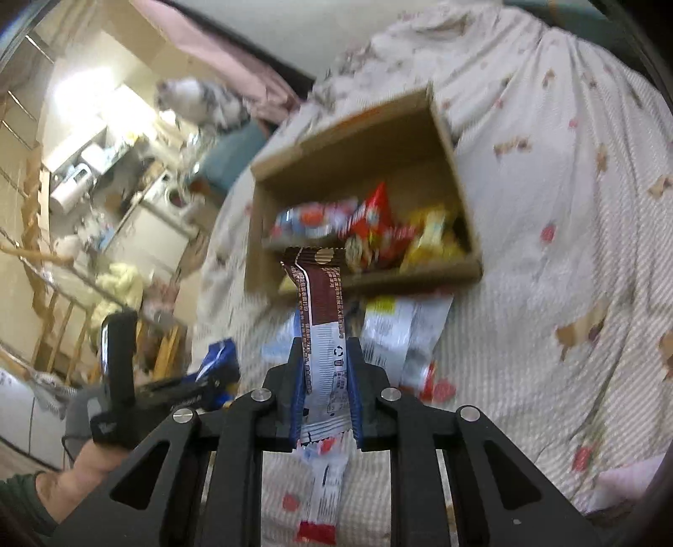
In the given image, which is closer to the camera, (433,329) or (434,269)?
(434,269)

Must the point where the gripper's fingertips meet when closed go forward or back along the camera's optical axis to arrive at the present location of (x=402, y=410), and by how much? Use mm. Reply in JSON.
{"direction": "back", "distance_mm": 61}

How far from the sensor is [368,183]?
14.35 inches

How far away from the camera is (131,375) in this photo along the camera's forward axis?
0.15 m

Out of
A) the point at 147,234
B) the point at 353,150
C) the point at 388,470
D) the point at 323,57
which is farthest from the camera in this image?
the point at 147,234

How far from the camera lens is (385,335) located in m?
0.21

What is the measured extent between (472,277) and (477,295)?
1.9cm

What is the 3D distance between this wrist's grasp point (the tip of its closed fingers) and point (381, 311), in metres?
0.12

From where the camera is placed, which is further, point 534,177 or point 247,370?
point 247,370

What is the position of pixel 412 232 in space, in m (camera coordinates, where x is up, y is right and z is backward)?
(0.050, 0.090, -0.259)

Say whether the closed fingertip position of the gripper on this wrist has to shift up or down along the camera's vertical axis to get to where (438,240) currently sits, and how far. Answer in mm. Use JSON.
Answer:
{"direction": "up", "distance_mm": 75}

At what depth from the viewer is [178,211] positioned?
247.2cm

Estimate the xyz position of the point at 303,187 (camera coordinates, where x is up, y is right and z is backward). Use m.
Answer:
(0.146, -0.036, -0.391)

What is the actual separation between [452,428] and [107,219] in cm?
324.1

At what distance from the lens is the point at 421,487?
0.04 metres

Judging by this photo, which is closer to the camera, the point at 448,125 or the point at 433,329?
the point at 433,329

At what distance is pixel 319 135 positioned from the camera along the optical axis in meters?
0.46

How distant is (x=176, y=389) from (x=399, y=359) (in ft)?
0.66

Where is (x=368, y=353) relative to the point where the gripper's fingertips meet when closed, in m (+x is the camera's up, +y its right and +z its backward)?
(-0.029, 0.036, -0.093)

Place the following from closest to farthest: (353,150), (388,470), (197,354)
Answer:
(388,470)
(353,150)
(197,354)

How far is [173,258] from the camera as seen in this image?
7.898 ft

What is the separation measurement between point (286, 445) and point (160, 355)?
1743 millimetres

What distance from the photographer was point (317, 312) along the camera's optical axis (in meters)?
0.10

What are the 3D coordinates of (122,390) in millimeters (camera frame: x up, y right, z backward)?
(-87, -160, -142)

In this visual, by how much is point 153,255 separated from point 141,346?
3.708 ft

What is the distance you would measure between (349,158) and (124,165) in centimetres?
328.6

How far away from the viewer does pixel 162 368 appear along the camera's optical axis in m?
1.29
